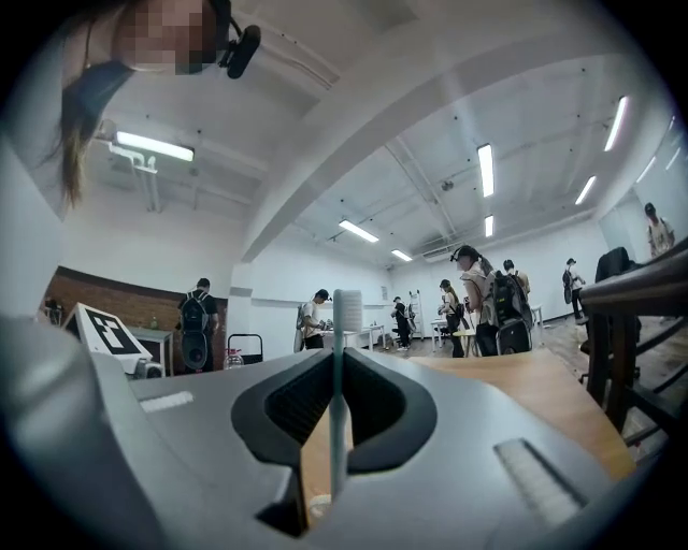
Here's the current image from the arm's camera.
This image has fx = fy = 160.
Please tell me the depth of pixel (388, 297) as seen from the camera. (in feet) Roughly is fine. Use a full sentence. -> The photo places pixel (388, 297) at a depth of 17ft.
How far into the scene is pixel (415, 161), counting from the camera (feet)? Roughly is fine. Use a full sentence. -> Along the camera's viewing axis, pixel (415, 161) is 7ft out.
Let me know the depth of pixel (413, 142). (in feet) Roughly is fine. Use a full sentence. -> The scene depth at pixel (413, 142) is 6ft.
